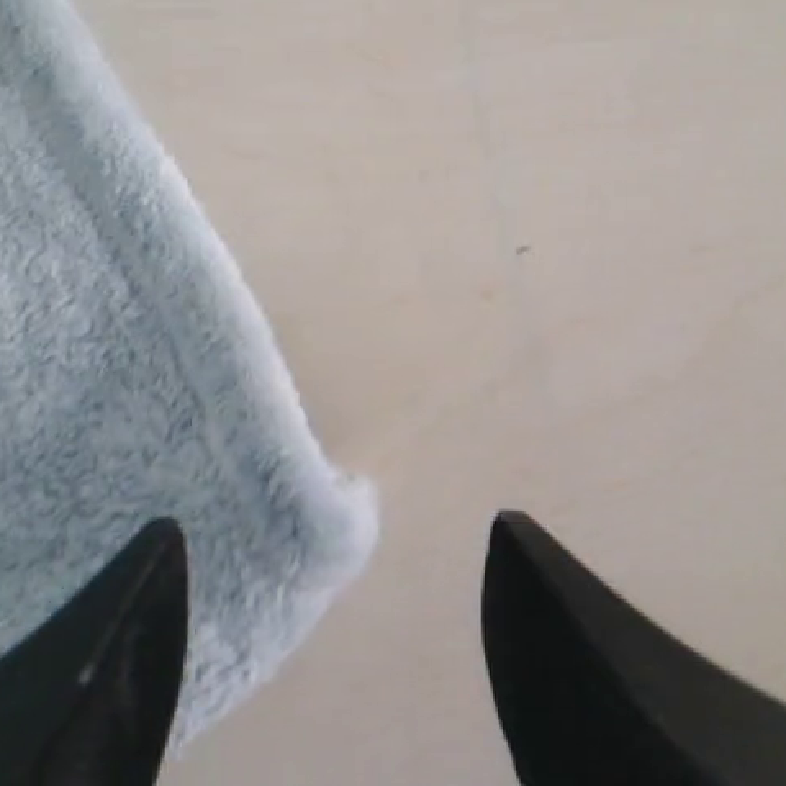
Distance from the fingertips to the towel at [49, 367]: 9.1 cm.
